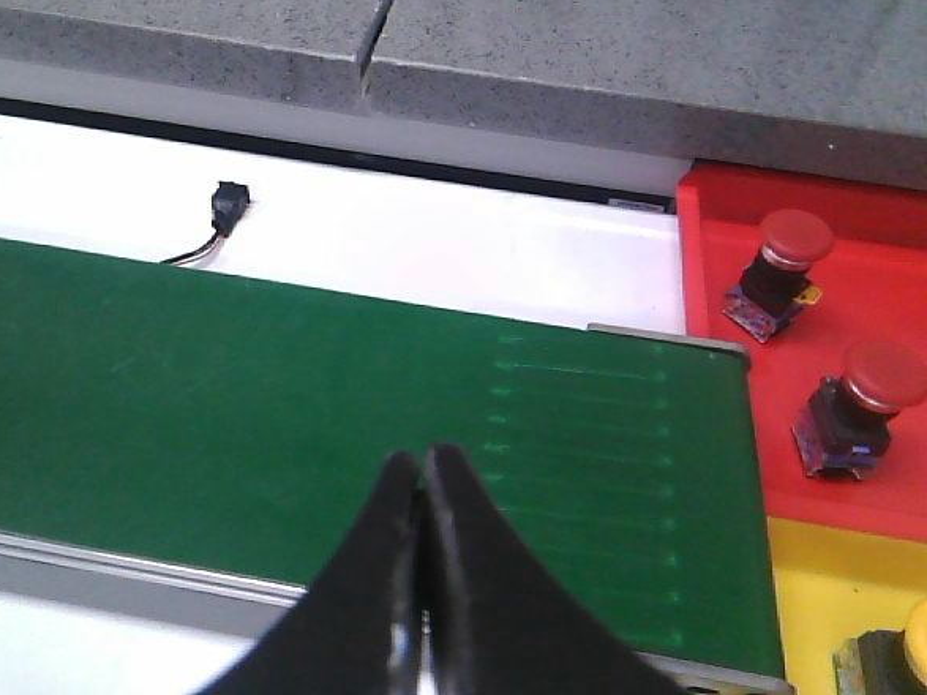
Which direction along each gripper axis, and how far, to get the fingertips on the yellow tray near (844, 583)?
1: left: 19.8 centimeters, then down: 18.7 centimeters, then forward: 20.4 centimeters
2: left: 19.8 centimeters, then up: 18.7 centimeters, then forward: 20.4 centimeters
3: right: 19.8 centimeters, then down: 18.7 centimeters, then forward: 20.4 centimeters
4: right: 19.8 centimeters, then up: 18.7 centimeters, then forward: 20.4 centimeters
3

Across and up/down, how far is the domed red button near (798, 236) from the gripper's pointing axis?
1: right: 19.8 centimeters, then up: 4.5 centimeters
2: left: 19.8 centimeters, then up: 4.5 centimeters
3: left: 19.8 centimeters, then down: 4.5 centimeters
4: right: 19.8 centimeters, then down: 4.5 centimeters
4

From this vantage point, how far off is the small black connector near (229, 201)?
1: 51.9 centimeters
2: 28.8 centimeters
1

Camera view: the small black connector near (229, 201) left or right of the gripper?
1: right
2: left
2

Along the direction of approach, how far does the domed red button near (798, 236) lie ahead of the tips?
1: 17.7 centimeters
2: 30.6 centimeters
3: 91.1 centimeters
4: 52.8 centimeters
2

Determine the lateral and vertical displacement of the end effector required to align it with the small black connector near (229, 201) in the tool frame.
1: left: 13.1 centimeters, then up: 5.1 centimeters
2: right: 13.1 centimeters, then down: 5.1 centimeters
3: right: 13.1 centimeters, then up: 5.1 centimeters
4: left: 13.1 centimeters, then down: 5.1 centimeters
4

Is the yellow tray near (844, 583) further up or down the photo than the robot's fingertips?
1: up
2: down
2

